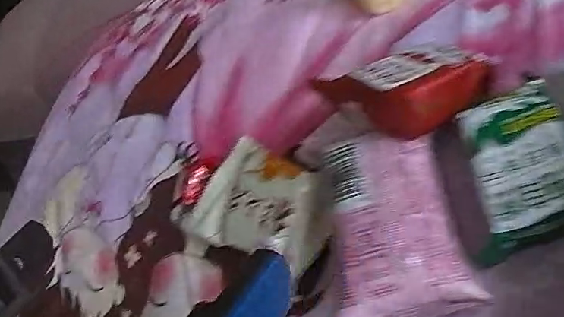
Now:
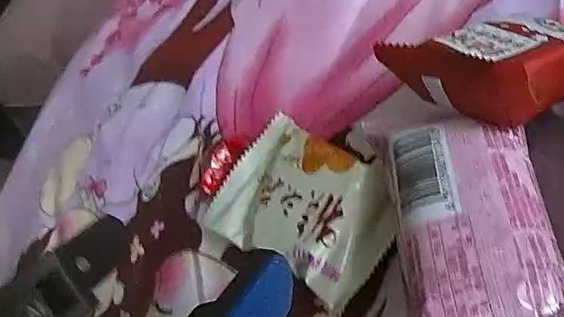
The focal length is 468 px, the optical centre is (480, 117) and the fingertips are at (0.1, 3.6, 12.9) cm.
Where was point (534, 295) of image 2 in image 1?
[424, 263]
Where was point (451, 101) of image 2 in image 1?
[369, 119]
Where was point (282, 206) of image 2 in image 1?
[246, 209]
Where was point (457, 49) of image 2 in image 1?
[363, 81]
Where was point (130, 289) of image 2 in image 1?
[130, 290]
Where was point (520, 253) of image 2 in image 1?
[414, 232]
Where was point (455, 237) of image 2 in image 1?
[365, 222]
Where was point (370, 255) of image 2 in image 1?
[316, 242]
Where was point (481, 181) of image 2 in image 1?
[386, 180]
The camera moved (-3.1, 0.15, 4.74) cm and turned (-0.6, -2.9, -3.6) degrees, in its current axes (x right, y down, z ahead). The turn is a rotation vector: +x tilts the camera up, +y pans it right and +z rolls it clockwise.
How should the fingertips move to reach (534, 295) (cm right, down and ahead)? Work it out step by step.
Same point in image 1: (424, 263)
Lens distortion: small
With the camera's turn undone = (424, 263) rotated by (0.6, 2.9, 3.6) degrees = (439, 254)
Disparity in x = 439 - 534 = -95 px
Pixels from centre = 439 - 480 = -41 px
Depth = (focal length * move right - pixels from centre * move ahead) / disparity = (468 * (-3.1) - (-41) * 4.74) / (-95) = (-1450.8 - (-194.34)) / (-95) = -1256.46 / (-95) = 13.2 cm
Right of the camera ≈ 1.6 cm
Down from the camera ≈ 5.3 cm
From the fingertips = (right, down, depth) - fingertips = (1.6, 5.3, 13.2) - (0.1, 3.6, 12.9) = (1.5, 1.7, 0.3) cm
Between the fingers? maybe
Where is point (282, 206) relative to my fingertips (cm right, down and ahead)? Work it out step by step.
Same point in image 1: (246, 209)
Lens distortion: too large to triangulate
Depth by eye ≈ 17.4 cm
Right of the camera ≈ -8.0 cm
Down from the camera ≈ 3.6 cm
From the fingertips = (right, down, depth) - fingertips = (-8.0, 3.6, 17.4) - (0.1, 3.6, 12.9) = (-8.1, 0.0, 4.5) cm
Between the fingers? no
